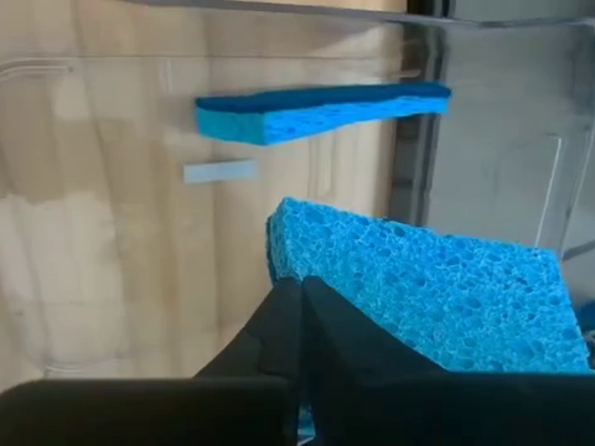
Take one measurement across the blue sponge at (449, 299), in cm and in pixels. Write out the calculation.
Actual span ≈ 9.4 cm
Opposite edges: (271, 264), (577, 325)
Span in the image = √((577 − 271)² + (325 − 264)²) = 312 px
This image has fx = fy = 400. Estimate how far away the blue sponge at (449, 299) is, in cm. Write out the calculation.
Distance = focal length × actual span / span in the image = 400 × 9.4 / 312 = 12.1 cm
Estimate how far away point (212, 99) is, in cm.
18.9
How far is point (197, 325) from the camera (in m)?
0.23
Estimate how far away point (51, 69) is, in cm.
16.1
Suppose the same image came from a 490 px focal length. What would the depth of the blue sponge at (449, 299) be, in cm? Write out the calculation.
Distance = focal length × actual span / span in the image = 490 × 9.4 / 312 = 14.8 cm
